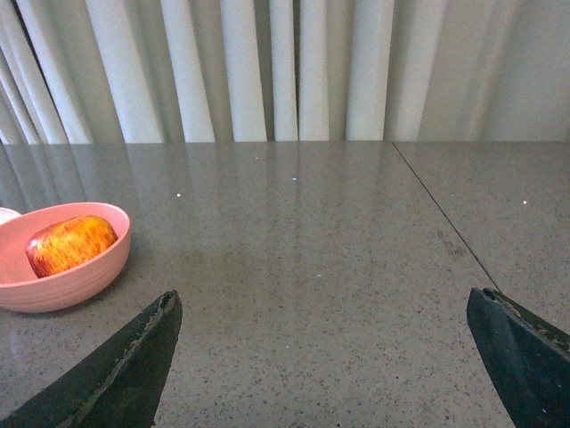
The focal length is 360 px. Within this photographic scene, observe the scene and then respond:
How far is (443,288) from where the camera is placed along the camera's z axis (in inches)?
13.25

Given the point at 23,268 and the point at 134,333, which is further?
the point at 23,268

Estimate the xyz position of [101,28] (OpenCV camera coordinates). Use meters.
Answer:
(-0.326, -0.336, 0.620)

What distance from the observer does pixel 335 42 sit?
2.123 ft

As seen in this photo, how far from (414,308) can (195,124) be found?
56.6cm

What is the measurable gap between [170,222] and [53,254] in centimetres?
16.0

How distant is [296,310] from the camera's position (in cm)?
31.5

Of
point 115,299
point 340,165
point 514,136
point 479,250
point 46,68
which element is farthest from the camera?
point 514,136

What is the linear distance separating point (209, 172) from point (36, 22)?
1.326 ft

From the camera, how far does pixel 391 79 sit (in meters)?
0.691

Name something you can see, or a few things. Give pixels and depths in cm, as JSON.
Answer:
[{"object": "bowl", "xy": [71, 277], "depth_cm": 27.9}, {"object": "apple", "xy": [70, 243], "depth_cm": 31.1}]

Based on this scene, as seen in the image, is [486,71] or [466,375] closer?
[466,375]

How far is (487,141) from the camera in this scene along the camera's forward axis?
0.751 metres

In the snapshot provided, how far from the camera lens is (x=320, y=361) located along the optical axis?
0.269 m

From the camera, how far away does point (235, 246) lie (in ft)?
1.320

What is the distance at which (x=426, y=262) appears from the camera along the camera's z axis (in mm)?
371

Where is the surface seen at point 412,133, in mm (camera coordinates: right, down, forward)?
(261, -174, 724)

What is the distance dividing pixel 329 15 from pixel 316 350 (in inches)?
22.71
